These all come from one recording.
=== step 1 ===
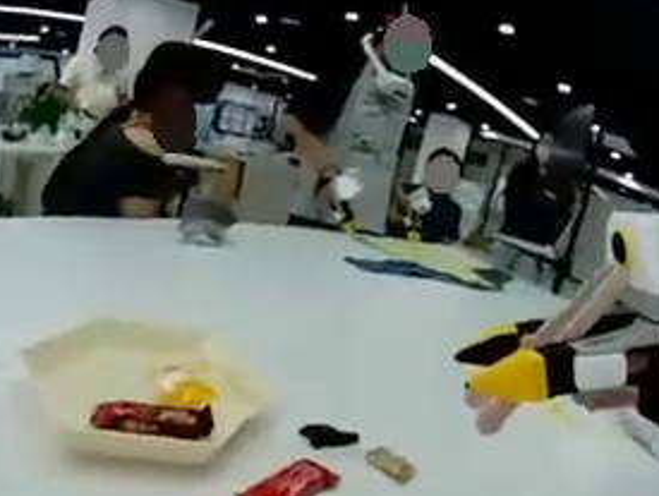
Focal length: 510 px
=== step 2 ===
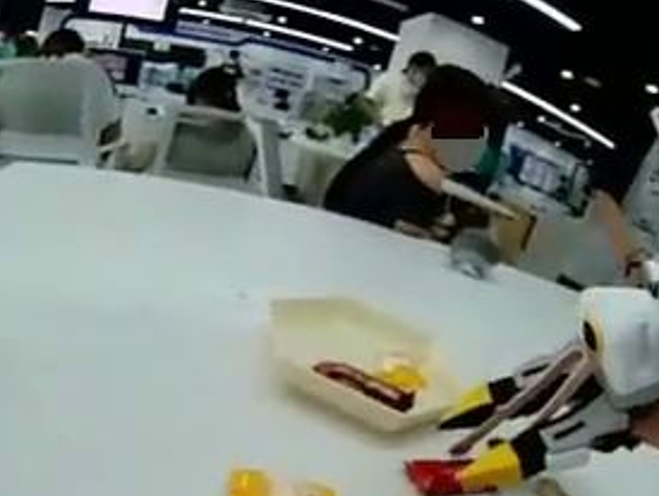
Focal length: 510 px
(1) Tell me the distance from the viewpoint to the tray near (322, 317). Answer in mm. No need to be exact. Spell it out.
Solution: five hundred fifty millimetres
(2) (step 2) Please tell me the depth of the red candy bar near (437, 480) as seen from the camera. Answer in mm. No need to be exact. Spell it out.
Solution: three hundred forty-one millimetres
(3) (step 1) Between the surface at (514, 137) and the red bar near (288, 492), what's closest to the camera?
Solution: the red bar near (288, 492)
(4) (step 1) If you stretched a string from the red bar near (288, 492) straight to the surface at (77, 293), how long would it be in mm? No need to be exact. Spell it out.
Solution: four hundred twenty-two millimetres
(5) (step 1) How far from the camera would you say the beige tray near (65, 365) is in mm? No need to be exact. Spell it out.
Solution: four hundred millimetres
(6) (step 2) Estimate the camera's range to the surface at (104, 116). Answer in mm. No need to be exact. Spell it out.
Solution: one thousand seven hundred eighty-five millimetres
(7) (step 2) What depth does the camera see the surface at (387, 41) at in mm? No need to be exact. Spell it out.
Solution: six thousand three hundred thirty-six millimetres
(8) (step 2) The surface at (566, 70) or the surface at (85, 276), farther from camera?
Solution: the surface at (566, 70)
